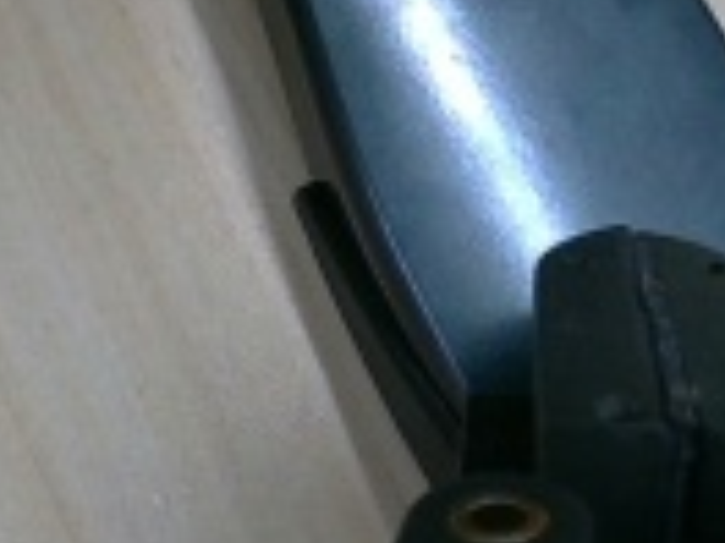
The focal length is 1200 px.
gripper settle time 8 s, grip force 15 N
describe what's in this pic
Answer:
A shiny dark blue curved object sits beside black parts, one with a brass-coloured ring, over a pale wood-look surface.
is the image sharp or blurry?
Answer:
It's blurry and looks low resolution.
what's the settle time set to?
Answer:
The settle time is set to 8 s.
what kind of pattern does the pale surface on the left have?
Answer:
faint wood-like grain
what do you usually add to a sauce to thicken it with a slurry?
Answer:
cornstarch mixed with cold water
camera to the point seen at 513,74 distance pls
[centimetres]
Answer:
12.1
